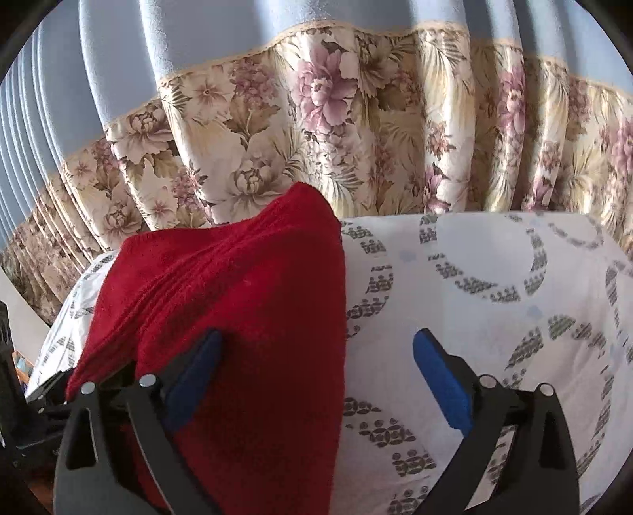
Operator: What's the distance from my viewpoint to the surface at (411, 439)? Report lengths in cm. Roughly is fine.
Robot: Around 11 centimetres.
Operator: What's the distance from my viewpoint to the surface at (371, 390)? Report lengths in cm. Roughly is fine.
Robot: Around 14 centimetres.
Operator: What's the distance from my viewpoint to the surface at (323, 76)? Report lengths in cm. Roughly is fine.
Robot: Around 24 centimetres.
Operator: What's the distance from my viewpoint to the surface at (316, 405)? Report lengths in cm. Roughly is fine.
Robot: Around 10 centimetres.
